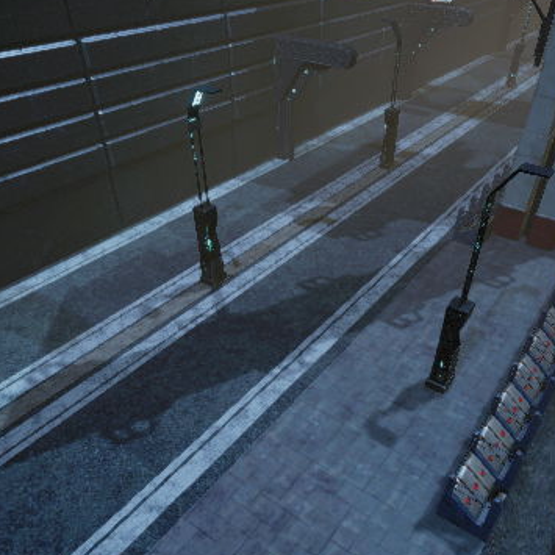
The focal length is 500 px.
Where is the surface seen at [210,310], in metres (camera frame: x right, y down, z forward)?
(-1.89, 1.03, 14.69)

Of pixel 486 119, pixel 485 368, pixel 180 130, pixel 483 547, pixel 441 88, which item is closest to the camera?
pixel 483 547

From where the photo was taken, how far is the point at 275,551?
862 centimetres

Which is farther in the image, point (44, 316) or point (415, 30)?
point (415, 30)

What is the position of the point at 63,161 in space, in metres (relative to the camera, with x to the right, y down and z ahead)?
(-6.26, -3.29, 15.99)

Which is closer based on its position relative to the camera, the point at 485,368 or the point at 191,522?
the point at 191,522

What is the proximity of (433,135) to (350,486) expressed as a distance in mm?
21617

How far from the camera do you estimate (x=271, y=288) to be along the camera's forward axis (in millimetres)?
15525

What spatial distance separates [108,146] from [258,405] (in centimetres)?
1021

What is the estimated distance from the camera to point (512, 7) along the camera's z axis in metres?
41.5

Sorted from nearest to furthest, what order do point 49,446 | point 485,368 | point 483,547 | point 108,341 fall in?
point 483,547 < point 49,446 < point 485,368 < point 108,341

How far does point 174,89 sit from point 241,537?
15.0m

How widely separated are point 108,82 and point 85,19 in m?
1.62

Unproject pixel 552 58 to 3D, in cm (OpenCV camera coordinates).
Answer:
(796, -619, 1464)

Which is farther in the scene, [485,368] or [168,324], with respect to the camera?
[168,324]

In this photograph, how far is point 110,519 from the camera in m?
9.32

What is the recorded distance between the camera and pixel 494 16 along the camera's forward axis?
133 feet

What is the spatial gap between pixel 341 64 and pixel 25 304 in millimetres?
13983

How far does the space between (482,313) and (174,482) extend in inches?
382

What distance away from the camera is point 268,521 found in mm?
9118

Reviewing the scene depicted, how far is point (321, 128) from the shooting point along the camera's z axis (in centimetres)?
2673

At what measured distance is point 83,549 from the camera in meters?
8.86

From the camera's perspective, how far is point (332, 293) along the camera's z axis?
50.0 feet
